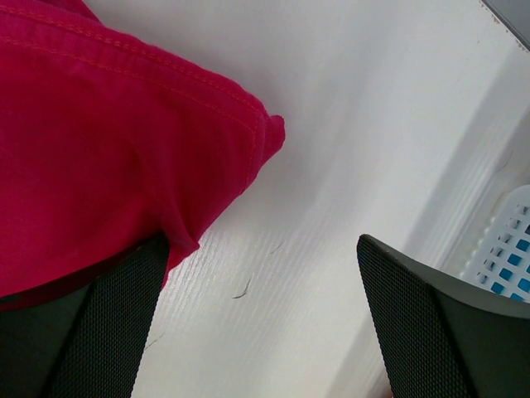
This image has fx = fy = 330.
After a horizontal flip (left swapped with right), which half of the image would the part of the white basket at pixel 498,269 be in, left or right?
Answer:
Left
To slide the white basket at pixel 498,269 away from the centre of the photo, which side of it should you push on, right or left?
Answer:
Left
